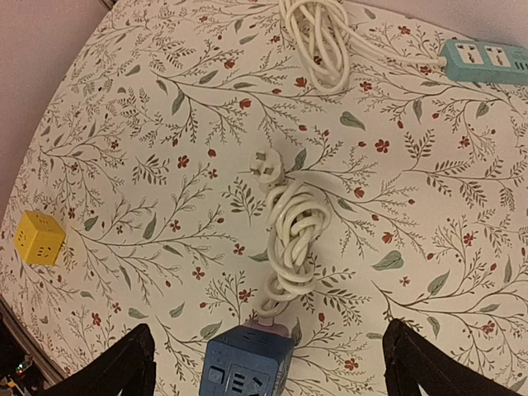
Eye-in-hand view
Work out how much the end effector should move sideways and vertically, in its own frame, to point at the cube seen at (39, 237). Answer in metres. 0.320 m left, 0.093 m down
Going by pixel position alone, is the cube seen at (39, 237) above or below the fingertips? above
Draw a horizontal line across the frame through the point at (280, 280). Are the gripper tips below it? yes
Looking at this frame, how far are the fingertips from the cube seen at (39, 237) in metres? 0.385 m
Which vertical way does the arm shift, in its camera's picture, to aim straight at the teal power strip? up
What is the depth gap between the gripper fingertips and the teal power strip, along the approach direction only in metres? 0.242 m
